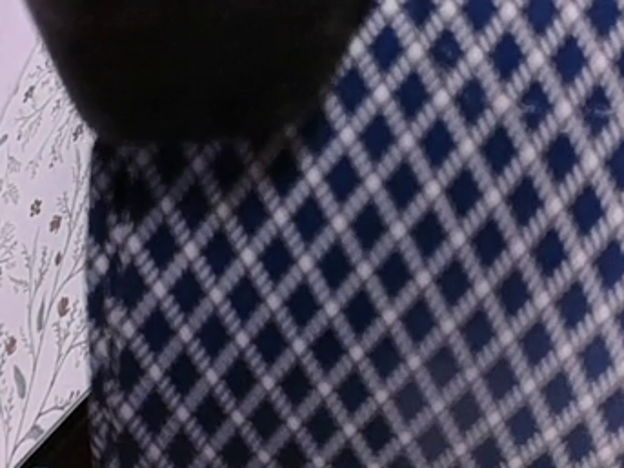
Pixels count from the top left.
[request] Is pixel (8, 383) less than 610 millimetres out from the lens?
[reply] Yes.
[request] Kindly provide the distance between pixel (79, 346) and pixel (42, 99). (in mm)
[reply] 263
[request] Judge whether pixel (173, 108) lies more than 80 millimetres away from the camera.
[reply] No.
